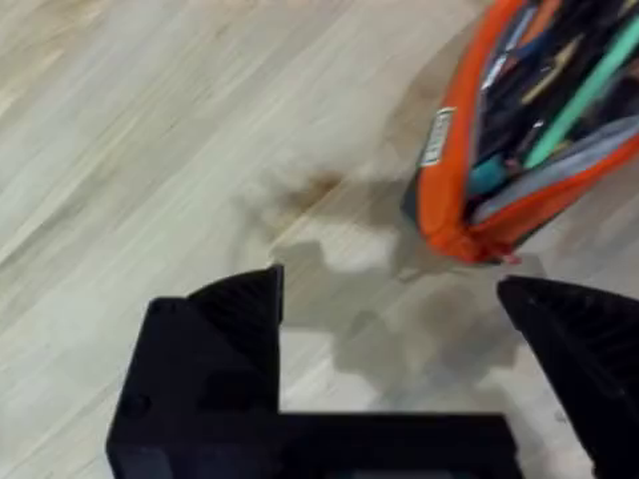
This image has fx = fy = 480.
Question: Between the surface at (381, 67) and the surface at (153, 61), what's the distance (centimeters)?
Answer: 18

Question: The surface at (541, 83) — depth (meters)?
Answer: 0.31

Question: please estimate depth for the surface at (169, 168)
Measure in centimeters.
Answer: 37

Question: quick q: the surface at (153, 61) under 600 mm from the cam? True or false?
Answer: True

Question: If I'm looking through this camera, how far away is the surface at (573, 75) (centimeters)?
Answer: 31

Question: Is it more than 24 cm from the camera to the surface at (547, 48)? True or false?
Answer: True

